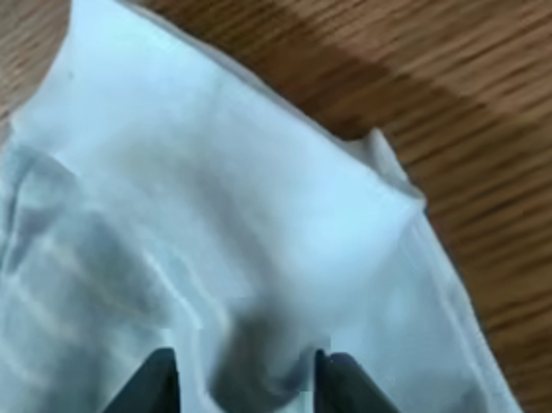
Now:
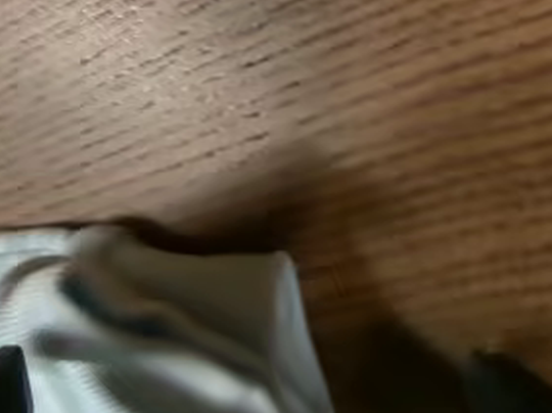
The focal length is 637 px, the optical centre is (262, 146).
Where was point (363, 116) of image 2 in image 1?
out of view
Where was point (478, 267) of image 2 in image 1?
out of view
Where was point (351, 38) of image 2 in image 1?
out of view
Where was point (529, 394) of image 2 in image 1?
on the gripper
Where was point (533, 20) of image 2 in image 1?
out of view
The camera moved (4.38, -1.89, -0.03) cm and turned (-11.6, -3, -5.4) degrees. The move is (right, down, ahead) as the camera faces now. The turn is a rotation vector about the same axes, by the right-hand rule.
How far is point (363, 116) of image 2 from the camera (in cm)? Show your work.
Same point in image 1: out of view, so can't triangulate
Depth ≈ 9.6 cm
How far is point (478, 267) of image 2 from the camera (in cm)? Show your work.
Same point in image 1: out of view, so can't triangulate
Depth ≈ 9.5 cm
